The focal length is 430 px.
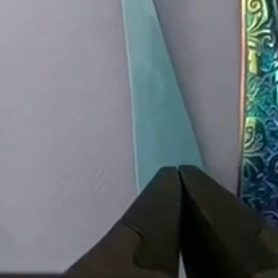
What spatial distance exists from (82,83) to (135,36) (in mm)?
19

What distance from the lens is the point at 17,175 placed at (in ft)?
0.390

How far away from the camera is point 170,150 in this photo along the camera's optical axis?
107 mm

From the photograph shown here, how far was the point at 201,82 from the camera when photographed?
10.4cm

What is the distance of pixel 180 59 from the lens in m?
0.105

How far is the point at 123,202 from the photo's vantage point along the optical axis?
0.113m

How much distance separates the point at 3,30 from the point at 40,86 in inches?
0.78

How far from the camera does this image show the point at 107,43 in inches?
4.31

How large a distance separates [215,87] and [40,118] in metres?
0.047

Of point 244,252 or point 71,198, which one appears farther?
point 71,198

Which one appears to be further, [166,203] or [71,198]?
[71,198]

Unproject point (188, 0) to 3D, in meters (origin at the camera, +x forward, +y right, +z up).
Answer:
(0.103, 0.012, 0.034)

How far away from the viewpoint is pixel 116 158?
11.1 centimetres

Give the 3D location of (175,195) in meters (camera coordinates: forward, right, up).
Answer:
(0.086, 0.007, -0.011)

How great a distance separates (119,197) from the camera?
0.113 m

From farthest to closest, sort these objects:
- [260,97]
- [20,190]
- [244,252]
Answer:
1. [20,190]
2. [260,97]
3. [244,252]
